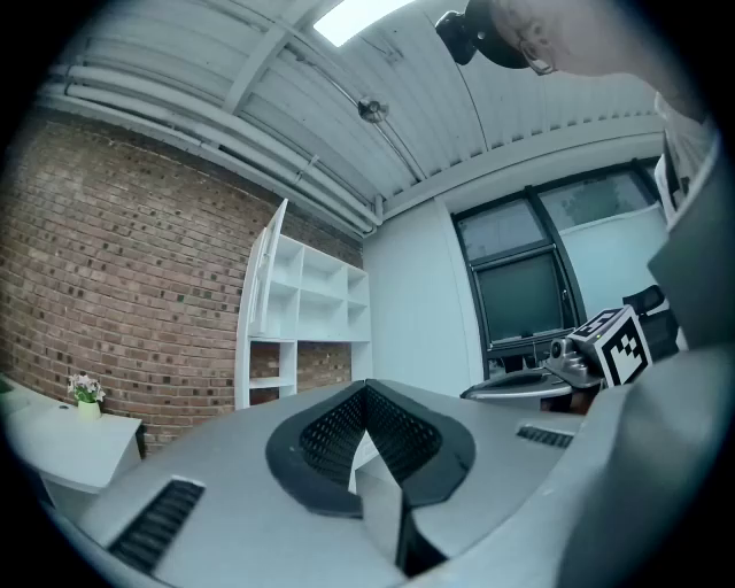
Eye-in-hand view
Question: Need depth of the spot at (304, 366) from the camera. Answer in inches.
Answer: About 50.9 inches

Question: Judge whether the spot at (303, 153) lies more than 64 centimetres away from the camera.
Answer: Yep

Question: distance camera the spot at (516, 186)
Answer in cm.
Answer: About 130.1 centimetres

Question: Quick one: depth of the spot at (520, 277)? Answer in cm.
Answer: About 130.0 centimetres

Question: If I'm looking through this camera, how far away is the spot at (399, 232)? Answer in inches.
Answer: About 74.8 inches

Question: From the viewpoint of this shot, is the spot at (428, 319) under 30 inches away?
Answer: Nope

